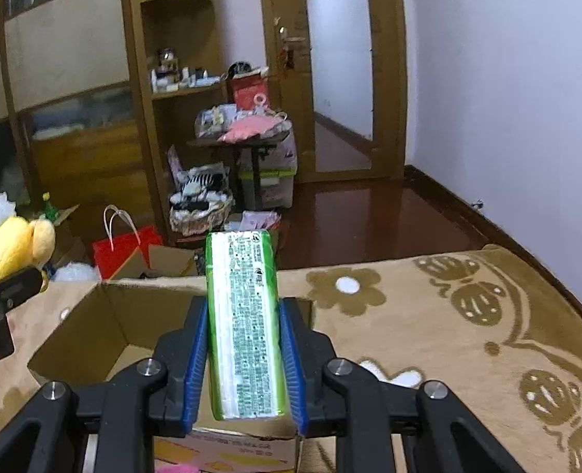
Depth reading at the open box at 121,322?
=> approx. 0.34 m
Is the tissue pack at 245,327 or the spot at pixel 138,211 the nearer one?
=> the tissue pack at 245,327
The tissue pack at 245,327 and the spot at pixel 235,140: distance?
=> approx. 1.09 m
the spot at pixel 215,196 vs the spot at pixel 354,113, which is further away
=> the spot at pixel 354,113
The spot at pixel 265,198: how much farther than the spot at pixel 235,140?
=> approx. 0.51 m
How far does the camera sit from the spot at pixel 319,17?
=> approx. 1.62 m
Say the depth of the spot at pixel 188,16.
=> approx. 1.18 m
